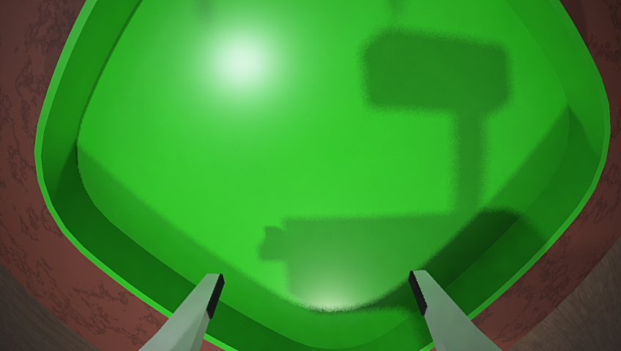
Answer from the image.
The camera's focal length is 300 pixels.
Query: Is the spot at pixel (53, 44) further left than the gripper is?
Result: yes
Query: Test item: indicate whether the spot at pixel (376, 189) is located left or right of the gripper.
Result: right
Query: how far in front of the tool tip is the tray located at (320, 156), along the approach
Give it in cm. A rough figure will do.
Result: 6
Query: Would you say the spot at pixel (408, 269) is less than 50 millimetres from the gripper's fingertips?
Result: no
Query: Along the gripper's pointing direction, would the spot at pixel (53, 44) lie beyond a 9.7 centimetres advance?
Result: no
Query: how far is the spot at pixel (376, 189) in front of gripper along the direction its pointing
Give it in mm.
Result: 60
